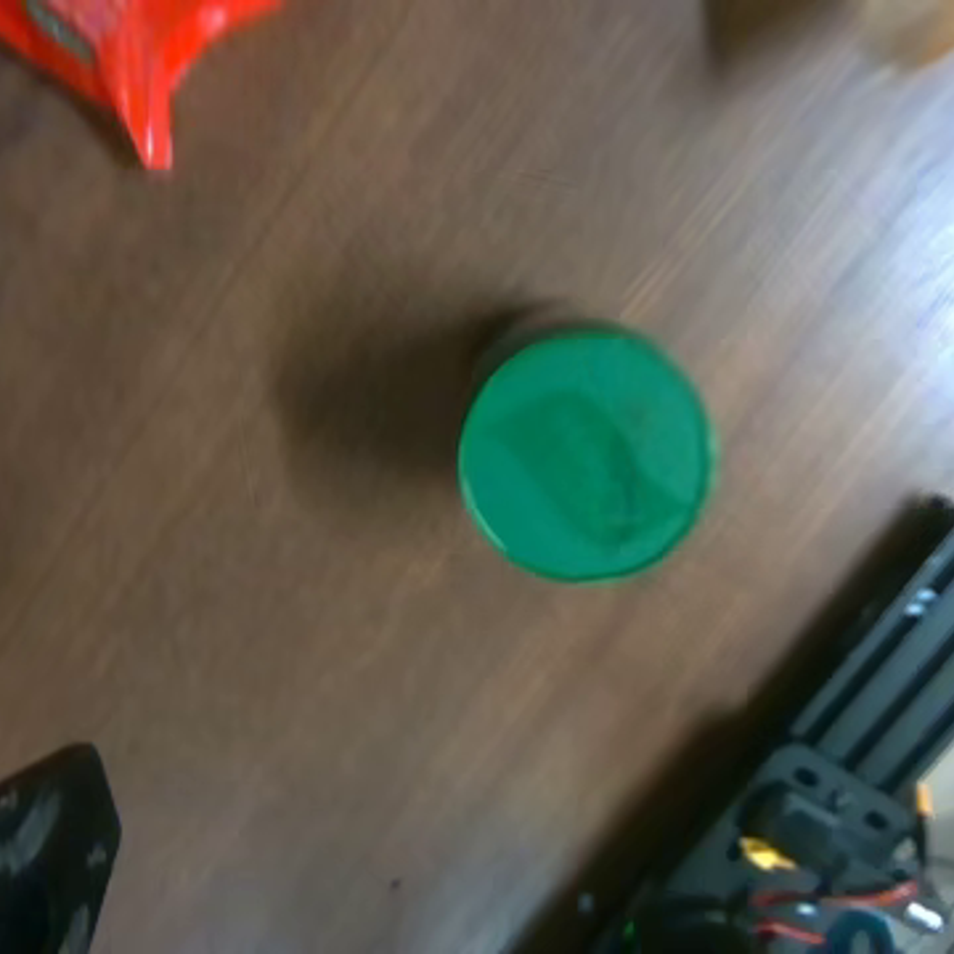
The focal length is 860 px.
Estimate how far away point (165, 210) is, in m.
0.271
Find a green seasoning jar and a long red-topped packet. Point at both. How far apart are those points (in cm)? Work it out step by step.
Green seasoning jar: at (586, 435), depth ≈ 21.6 cm
Long red-topped packet: at (120, 49), depth ≈ 23.4 cm
Gap in the image plane ≈ 16.7 cm
Depth gap = 23.4 - 21.6 = 1.8 cm
Straight-line distance = √(gap in the image plane² + depth gap²) = √(16.7² + 1.8²) = 16.8 cm
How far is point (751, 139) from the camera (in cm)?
27.9
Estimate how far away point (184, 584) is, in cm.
30.4
